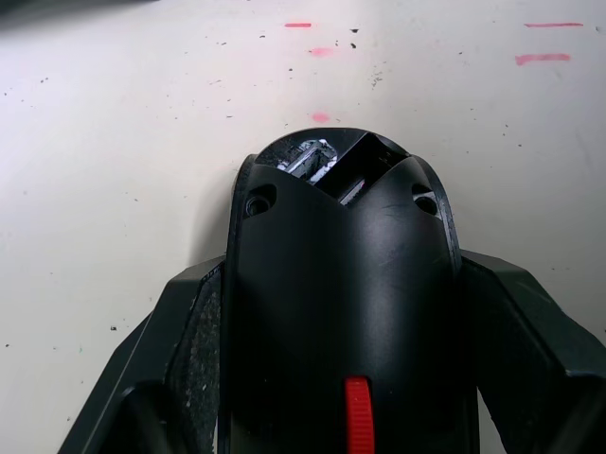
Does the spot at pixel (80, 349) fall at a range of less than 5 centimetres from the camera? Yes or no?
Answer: No.
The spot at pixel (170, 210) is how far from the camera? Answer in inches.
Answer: 4.7 inches.
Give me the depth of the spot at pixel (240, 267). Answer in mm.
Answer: 85 millimetres.
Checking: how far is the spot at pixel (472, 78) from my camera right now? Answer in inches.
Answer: 5.5 inches.
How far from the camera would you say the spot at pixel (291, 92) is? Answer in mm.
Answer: 141 millimetres.
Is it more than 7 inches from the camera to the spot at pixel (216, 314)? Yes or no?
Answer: No.
